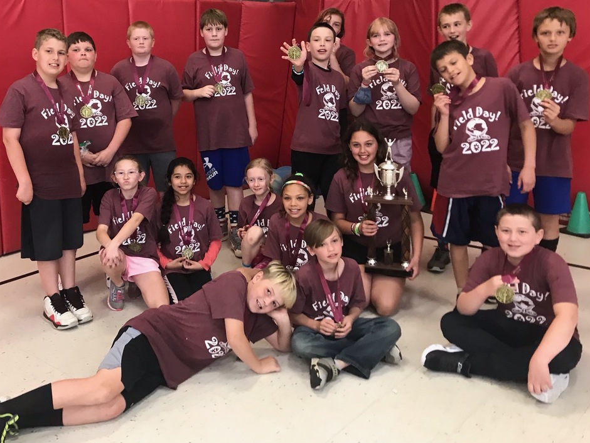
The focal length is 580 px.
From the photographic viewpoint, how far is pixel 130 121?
147 inches

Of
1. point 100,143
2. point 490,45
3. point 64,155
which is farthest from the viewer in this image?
point 490,45

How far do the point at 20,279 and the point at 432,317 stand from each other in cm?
264

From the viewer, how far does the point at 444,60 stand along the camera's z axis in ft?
9.83

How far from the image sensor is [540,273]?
256 centimetres

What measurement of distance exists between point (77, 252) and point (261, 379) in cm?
221

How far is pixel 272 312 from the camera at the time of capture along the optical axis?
2665 mm

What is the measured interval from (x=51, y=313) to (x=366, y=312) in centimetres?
178

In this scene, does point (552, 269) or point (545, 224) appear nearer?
point (552, 269)

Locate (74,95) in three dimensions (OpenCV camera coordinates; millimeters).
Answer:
(-1378, -788, 3599)

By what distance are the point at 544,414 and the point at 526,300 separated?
49 cm

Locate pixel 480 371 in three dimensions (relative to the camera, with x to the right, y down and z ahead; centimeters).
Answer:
(85, 69, 268)

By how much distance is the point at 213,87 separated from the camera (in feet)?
13.6

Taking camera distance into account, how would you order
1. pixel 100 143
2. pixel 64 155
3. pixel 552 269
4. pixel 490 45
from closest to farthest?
pixel 552 269
pixel 64 155
pixel 100 143
pixel 490 45

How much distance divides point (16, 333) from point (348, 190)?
2.02 metres

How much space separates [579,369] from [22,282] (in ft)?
10.8

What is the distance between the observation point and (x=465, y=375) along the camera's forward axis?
2707 mm

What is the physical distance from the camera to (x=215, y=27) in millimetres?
4031

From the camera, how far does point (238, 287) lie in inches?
102

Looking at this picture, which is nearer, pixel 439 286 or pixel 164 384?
pixel 164 384

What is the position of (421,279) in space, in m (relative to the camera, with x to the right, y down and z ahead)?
(0.83, 0.38, 3.84)

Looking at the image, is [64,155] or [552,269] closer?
[552,269]

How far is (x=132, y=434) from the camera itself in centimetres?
231
